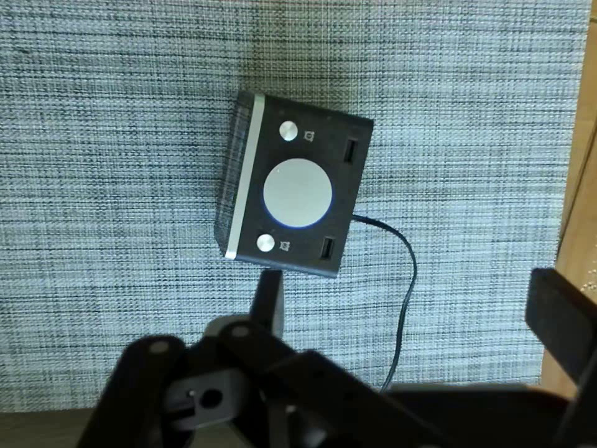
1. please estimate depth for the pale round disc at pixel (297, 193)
The range from the camera to the pale round disc at pixel (297, 193) is 26.3 centimeters.
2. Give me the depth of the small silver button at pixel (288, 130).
The small silver button at pixel (288, 130) is at a depth of 25.6 centimeters.
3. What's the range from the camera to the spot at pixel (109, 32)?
In this image, the depth of the spot at pixel (109, 32) is roughly 29.9 centimeters.
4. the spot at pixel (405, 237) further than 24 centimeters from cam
yes
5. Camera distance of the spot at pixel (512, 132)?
The spot at pixel (512, 132) is at a depth of 32.8 centimeters.
